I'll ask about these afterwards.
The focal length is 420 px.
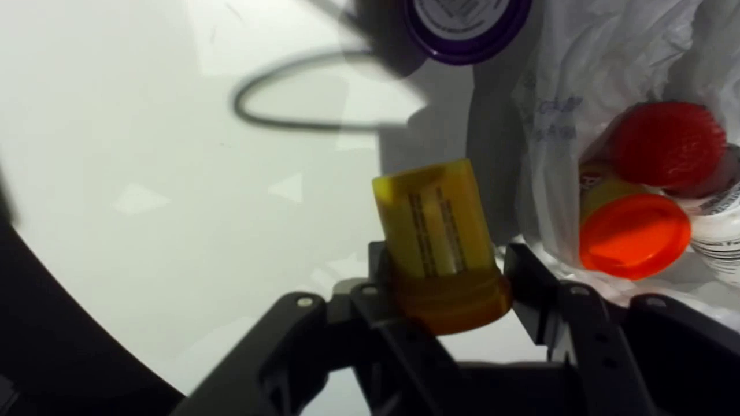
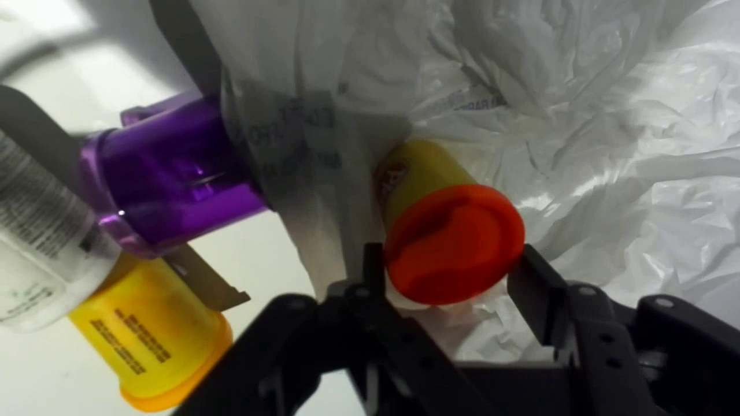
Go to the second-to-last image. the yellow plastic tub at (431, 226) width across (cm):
3.7
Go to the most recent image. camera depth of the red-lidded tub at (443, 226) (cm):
14.3
